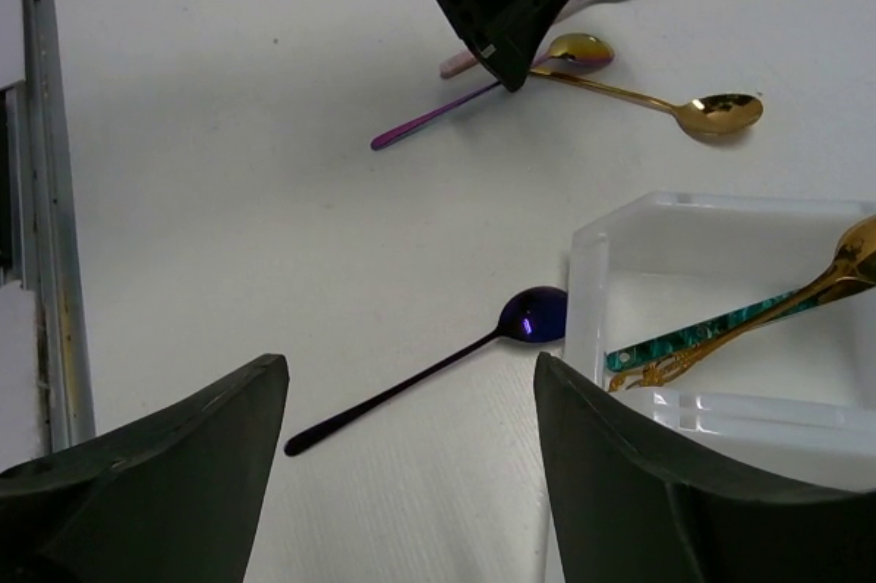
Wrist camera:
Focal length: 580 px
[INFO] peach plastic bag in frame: False.
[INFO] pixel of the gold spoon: (866, 246)
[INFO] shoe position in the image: Can't see any shoe.
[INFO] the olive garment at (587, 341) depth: Not in this picture.
